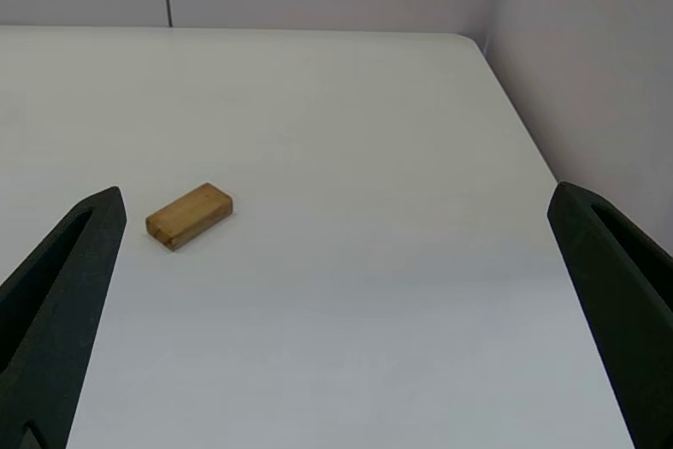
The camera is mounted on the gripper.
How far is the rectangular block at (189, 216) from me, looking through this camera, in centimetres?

It's roughly 39.4 centimetres from the lens.

